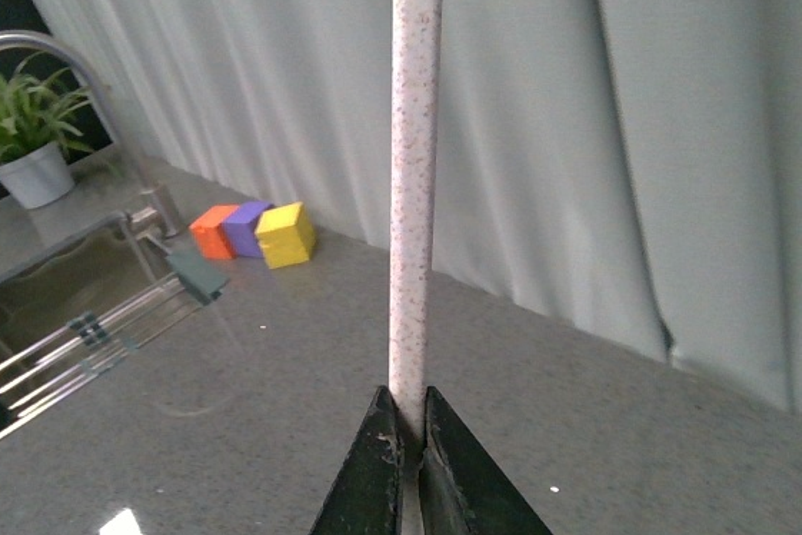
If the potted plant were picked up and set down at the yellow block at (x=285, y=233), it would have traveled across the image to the right.
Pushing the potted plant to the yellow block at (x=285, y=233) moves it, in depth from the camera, closer
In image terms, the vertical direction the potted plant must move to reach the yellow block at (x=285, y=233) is down.
